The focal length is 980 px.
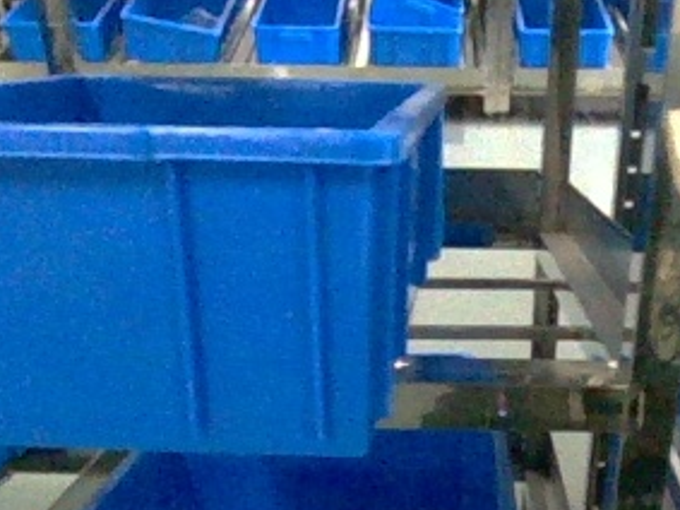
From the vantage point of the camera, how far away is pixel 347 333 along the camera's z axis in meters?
0.51

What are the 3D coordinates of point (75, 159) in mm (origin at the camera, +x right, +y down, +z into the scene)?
(-121, -42, 486)

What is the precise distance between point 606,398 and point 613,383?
0.037ft

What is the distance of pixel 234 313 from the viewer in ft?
1.66

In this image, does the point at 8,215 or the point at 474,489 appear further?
the point at 474,489

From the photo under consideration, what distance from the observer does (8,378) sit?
1.739 ft

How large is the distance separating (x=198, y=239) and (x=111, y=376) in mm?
91

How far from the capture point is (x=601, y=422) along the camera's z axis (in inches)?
26.29

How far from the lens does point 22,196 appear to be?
497 mm

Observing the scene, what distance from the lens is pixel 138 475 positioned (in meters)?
1.06

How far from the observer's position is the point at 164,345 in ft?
1.68

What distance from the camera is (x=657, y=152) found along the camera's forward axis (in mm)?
598

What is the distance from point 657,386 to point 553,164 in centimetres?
61.1

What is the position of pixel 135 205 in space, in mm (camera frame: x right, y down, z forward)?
(-95, -22, 490)

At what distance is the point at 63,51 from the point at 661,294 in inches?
35.65

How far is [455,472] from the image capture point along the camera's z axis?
116.0cm

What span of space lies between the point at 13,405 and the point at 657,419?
0.41 metres

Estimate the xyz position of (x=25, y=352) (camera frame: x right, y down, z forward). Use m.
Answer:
(-0.160, 0.052, 0.524)

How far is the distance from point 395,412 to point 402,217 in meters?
0.15
